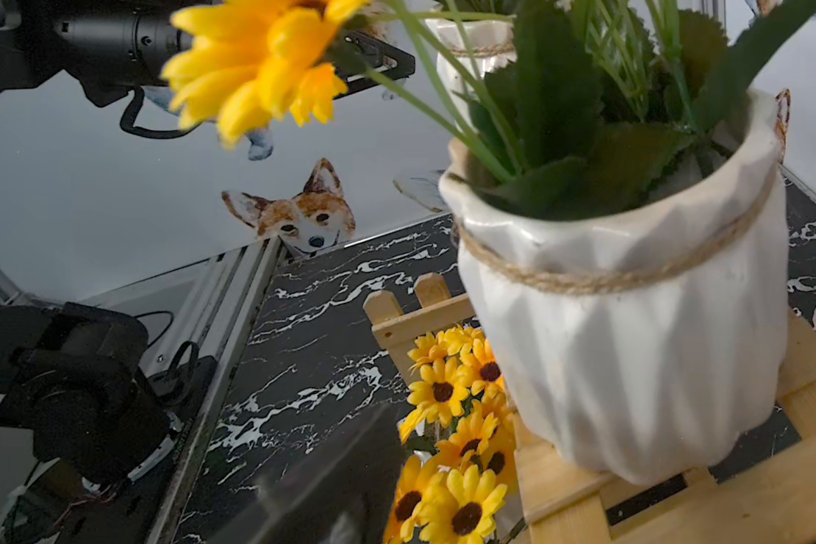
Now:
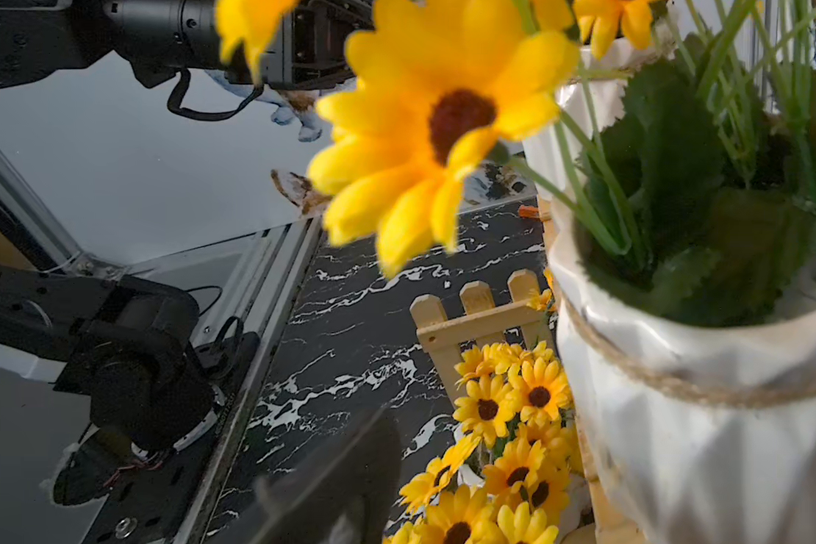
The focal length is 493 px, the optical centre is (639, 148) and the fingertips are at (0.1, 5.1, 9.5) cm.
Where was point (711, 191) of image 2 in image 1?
[594, 118]
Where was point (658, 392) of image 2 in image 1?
[534, 290]
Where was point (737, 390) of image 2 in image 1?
[597, 275]
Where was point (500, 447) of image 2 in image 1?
[455, 424]
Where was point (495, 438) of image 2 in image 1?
[451, 417]
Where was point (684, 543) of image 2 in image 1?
[580, 439]
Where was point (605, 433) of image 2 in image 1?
[497, 338]
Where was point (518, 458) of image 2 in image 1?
[472, 431]
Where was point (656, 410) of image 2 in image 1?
[535, 308]
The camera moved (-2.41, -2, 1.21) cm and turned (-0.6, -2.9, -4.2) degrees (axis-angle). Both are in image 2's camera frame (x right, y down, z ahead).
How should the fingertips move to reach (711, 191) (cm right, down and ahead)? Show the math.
In image 1: (594, 118)
Lens distortion: small
Corrected for the turn = (594, 118) rotated by (0.6, 2.9, 4.2) degrees = (622, 111)
Shift in x = 622 - 711 = -89 px
Pixels from centre = 622 - 639 = -17 px
Depth = (focal length * move right - pixels from centre * move ahead) / shift = (493 * (-2.41) - (-17) * 1.21) / (-89) = (-1188.13 - (-20.57)) / (-89) = -1167.56 / (-89) = 13.1 cm
Right of the camera = (x - centre x) * depth / focal length = (711 - 639) * 13.1 / 493 = 1.9 cm
Down from the camera = (y - centre y) * depth / focal length = (191 - 148) * 13.1 / 493 = 1.1 cm
From the fingertips = (right, down, depth) - fingertips = (1.9, 1.1, 13.1) - (0.1, 5.1, 9.5) = (1.8, -4.0, 3.6) cm
Between the fingers? no
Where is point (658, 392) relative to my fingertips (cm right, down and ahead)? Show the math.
In image 1: (534, 290)
Lens distortion: small
Corrected for the turn = (534, 290) rotated by (0.6, 2.9, 4.2) degrees = (550, 276)
Shift in y = 276 - 392 = -116 px
Pixels from centre = 276 - 148 = 128 px
Depth = (focal length * move down - pixels from centre * move ahead) / shift = (493 * (-2) - 128 * 1.21) / (-116) = (-986 - 154.88) / (-116) = -1140.88 / (-116) = 9.8 cm
Right of the camera ~ 0.4 cm
Down from the camera ~ 4.5 cm
From the fingertips = (right, down, depth) - fingertips = (0.4, 4.5, 9.8) - (0.1, 5.1, 9.5) = (0.3, -0.6, 0.3) cm
Between the fingers? maybe
